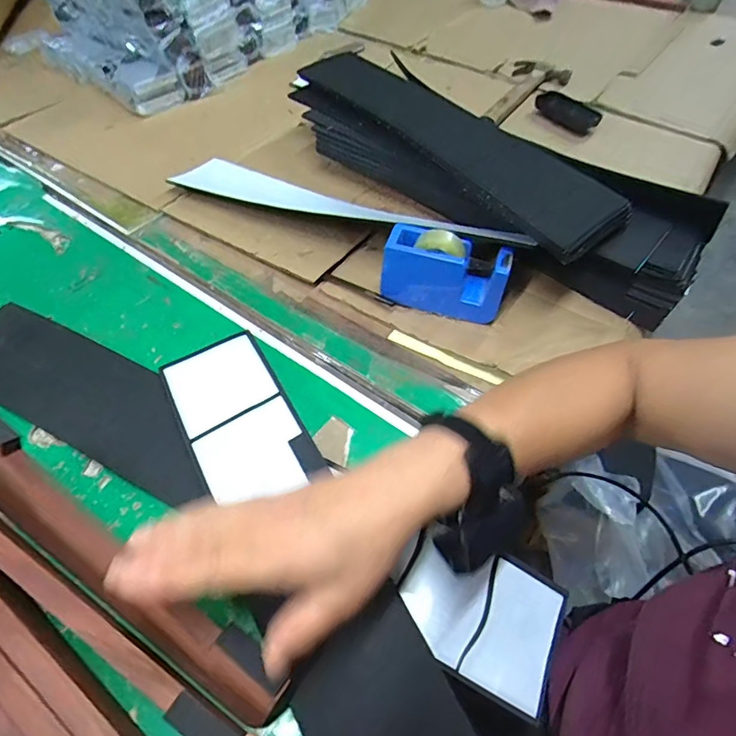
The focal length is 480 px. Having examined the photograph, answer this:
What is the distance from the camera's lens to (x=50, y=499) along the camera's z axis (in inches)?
13.95

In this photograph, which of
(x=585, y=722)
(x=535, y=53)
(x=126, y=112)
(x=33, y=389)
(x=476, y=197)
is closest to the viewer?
(x=585, y=722)

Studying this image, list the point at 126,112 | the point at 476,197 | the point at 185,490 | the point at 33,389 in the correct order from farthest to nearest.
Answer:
the point at 126,112
the point at 476,197
the point at 33,389
the point at 185,490

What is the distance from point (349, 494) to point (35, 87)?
0.989m

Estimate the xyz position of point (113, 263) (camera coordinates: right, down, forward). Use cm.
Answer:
(-31.6, -12.9, 59.2)

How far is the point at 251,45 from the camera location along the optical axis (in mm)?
895

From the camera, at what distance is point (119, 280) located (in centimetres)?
57.4

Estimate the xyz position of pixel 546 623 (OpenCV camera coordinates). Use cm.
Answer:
(14.0, 20.0, 37.3)

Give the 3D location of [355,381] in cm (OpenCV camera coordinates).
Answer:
(-1.3, 1.4, 48.8)

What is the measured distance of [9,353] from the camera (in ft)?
1.573

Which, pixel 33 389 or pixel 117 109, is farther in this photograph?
pixel 117 109

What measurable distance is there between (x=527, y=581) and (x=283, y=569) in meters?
0.224

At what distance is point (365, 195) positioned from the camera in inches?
26.66

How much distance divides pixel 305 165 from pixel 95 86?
0.441 m

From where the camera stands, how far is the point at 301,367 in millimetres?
500

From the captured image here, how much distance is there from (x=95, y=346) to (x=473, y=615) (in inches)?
17.47

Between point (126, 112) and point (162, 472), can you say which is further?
point (126, 112)

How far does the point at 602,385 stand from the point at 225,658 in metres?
0.307

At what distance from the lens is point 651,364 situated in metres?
0.333

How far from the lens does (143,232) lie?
0.625m

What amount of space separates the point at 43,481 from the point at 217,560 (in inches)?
7.52

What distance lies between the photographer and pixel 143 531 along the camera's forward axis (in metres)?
0.290

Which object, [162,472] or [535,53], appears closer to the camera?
[162,472]
